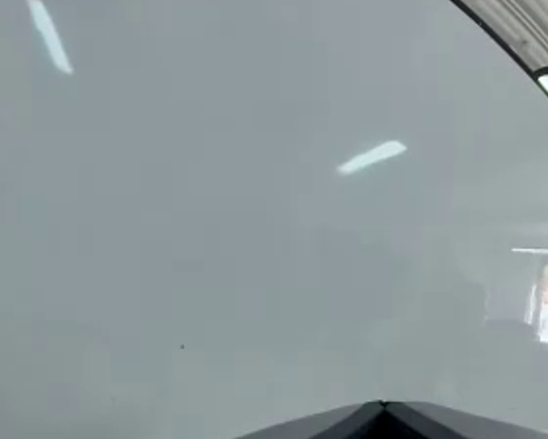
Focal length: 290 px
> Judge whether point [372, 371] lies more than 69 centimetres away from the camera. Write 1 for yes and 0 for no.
0
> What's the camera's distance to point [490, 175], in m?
roughly 0.342 metres
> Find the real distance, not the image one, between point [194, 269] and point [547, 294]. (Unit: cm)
roughly 55.7 centimetres
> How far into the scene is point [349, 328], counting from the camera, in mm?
roughly 277 millimetres
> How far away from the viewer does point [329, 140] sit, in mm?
roughly 290 millimetres
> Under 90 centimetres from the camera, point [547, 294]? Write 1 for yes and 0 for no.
1
